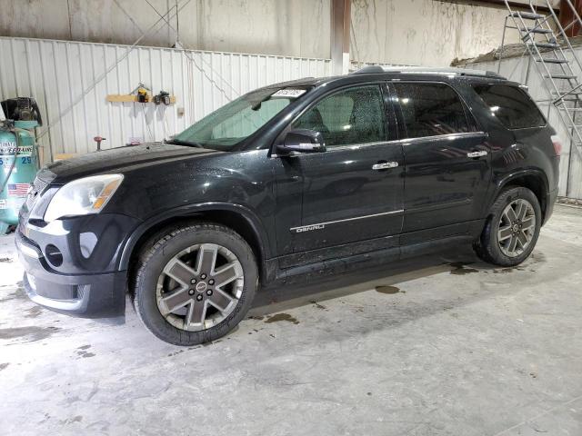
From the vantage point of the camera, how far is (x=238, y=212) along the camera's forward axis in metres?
2.60

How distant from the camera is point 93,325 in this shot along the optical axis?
2947 millimetres

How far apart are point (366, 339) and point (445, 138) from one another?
1.59 meters

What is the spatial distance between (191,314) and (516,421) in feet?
5.63

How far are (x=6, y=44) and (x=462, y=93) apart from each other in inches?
239

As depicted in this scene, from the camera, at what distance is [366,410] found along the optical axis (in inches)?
80.7

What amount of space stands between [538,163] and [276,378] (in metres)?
2.93

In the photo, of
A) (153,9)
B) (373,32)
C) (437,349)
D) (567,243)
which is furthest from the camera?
(373,32)

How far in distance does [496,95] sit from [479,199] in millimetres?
891

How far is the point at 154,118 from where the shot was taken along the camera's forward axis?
24.2ft

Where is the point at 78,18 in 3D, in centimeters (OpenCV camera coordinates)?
(-321, -302, 682)

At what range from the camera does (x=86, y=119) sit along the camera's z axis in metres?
6.89

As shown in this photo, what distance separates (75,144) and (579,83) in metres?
7.89

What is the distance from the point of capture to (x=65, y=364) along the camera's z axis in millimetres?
2471

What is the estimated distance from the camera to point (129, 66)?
6.99m

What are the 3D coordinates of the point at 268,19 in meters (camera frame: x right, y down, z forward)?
(-0.41, -3.62, 8.21)

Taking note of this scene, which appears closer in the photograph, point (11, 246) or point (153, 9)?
point (11, 246)

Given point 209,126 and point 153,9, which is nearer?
point 209,126

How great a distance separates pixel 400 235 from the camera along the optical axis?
3232 mm

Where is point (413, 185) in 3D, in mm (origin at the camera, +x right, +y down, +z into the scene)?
(859, -227, 3168)

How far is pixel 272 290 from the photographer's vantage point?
11.6 feet

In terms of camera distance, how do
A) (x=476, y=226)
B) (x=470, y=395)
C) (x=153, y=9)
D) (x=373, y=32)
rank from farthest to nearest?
(x=373, y=32), (x=153, y=9), (x=476, y=226), (x=470, y=395)

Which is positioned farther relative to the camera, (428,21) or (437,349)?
(428,21)
